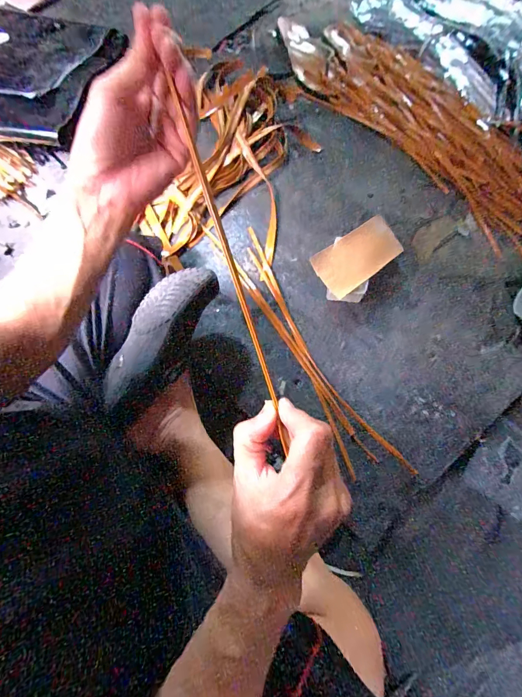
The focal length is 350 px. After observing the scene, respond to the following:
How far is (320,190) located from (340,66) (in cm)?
33.2

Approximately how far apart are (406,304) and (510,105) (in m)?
0.514

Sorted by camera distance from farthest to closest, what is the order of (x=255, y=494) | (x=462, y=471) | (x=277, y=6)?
1. (x=277, y=6)
2. (x=462, y=471)
3. (x=255, y=494)

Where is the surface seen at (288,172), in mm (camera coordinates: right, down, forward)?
(58, -362, 719)

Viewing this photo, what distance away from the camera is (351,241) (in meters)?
0.591

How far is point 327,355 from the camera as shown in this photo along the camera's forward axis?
23.80 inches

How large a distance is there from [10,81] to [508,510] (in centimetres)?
125.0

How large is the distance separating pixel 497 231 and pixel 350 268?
347mm

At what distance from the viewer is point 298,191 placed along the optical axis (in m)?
0.708

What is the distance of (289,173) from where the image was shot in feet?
2.354

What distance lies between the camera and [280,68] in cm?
81.0

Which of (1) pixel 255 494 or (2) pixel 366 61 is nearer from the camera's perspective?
(1) pixel 255 494

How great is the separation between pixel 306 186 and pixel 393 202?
0.176 metres

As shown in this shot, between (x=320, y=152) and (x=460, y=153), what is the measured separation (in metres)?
0.287

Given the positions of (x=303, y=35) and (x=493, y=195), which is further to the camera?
(x=303, y=35)

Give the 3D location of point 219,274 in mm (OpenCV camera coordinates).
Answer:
(-76, -139, 654)

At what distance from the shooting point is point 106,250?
29.7cm

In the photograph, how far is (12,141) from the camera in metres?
0.713

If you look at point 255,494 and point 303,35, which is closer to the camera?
point 255,494

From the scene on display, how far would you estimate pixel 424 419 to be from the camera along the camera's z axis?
56.4 cm

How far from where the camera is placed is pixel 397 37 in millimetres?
839

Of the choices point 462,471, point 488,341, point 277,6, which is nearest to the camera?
point 462,471

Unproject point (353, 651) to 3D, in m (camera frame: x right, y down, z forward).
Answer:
(0.095, 0.310, 0.355)
